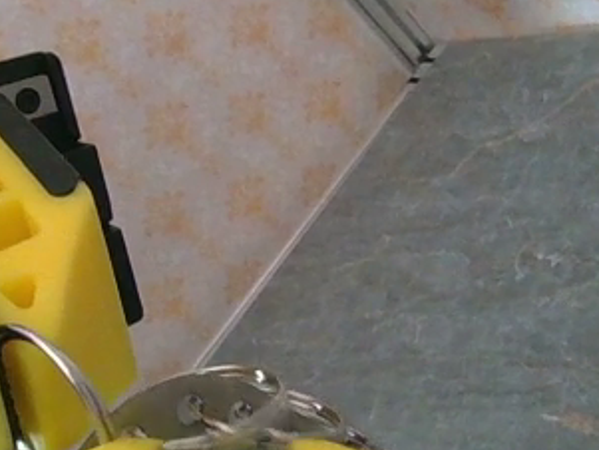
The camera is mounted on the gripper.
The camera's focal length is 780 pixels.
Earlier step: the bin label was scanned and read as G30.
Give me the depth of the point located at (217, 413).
approx. 108 millimetres
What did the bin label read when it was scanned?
G30
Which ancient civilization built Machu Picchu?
The Inca
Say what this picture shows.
Yellow and black gripper parts and shiny curved metal wires are seen in front of a pale surface with an orange pattern and a grey stone-look surface.
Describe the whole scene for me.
A pale surface with a repeating orange pattern meets a grey, veined, stone-look surface along a slanted light edge. Yellow and black gripper parts come in from the left, and curved shiny metal wires show along the bottom. A strip of metal-looking trim is visible near the top.
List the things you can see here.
Yellow and black gripper parts, curved metal wires, patterned surface, grey stone-look surface
